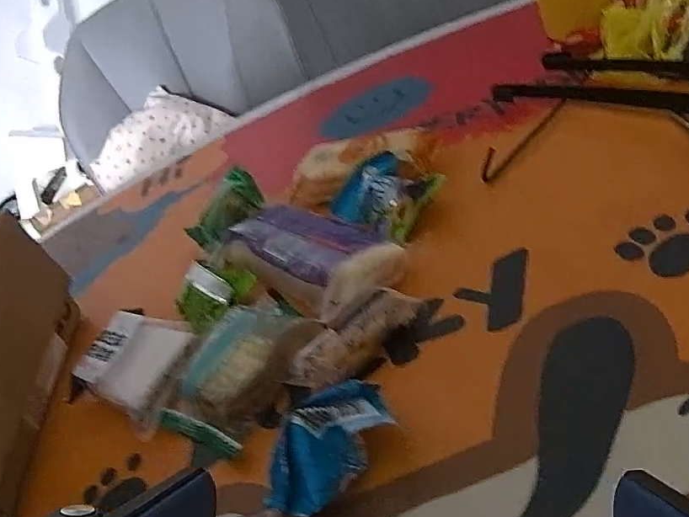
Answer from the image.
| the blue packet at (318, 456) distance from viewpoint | 21.6 centimetres |
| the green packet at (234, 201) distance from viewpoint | 37.9 centimetres |
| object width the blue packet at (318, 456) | 3.4 centimetres |
